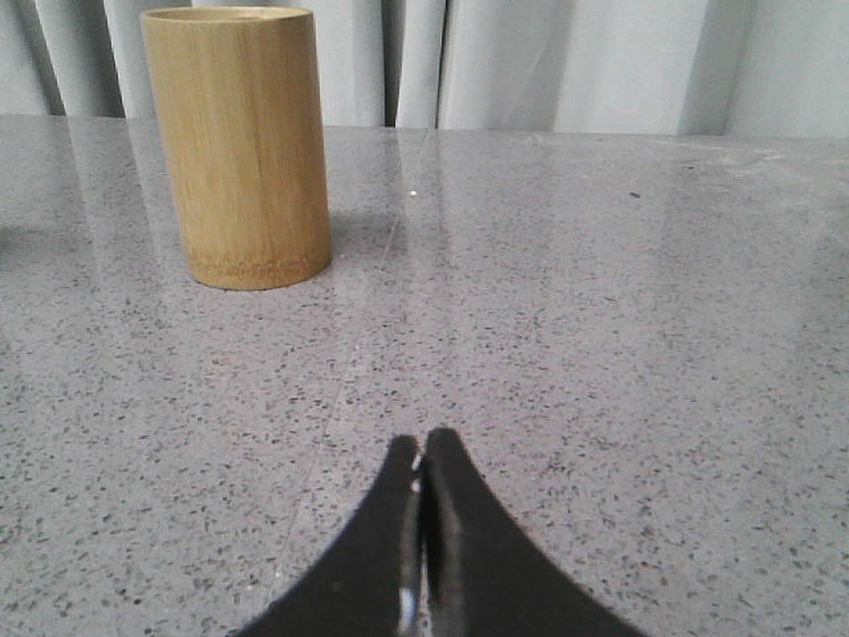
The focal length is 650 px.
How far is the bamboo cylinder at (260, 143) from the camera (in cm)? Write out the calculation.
True span ~ 7.5 cm
Edge pixels: (164, 152), (323, 138)
Apparent span = sqrt((323 - 164)**2 + (152 - 138)**2) = 160 px
Distance = focal length * true span / apparent span = 650 * 7.5 / 160 = 30.5 cm
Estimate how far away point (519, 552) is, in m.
0.076
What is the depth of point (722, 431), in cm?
23.9
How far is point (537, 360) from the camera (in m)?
0.280
